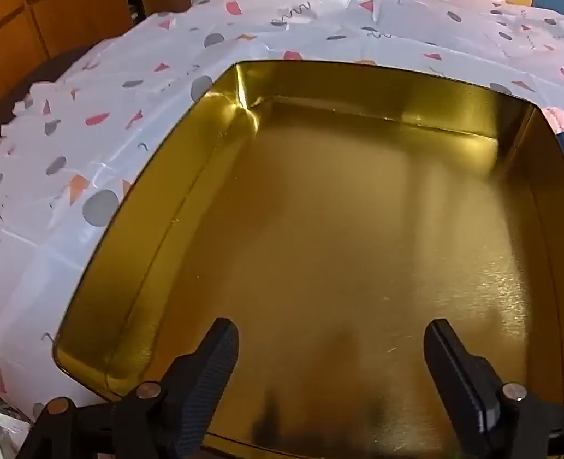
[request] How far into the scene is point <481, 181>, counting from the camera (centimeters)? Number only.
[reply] 23.2
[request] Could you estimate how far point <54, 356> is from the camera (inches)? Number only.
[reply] 5.0
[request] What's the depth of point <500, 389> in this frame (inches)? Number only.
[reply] 2.5
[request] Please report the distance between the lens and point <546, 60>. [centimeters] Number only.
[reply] 40.4
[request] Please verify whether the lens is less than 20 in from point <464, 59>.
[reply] Yep
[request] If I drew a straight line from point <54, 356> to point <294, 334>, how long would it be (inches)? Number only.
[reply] 5.1
